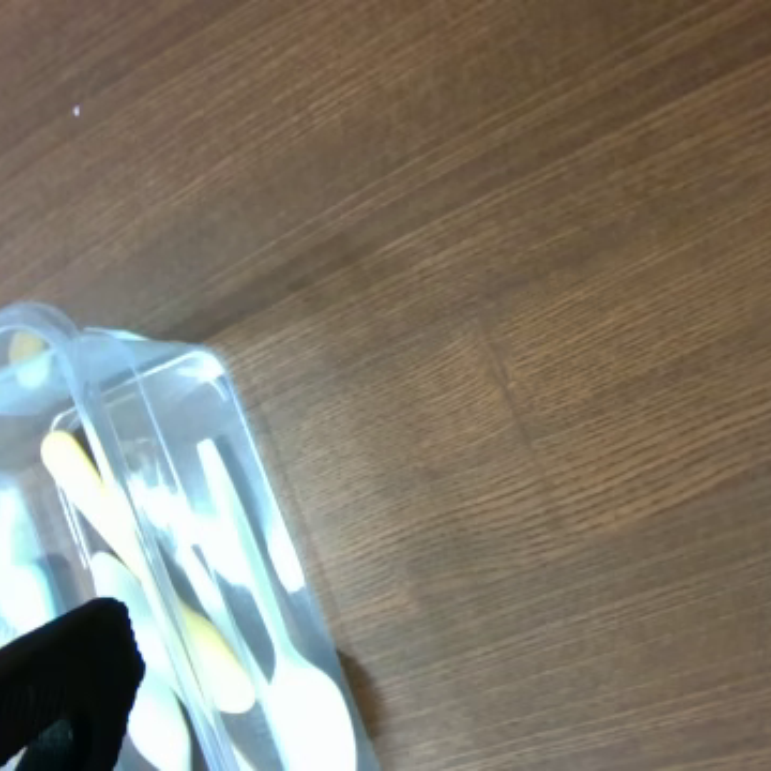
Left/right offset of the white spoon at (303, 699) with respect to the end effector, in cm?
Maybe 7.4 centimetres left.
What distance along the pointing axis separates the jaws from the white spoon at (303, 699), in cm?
14.3 centimetres more.
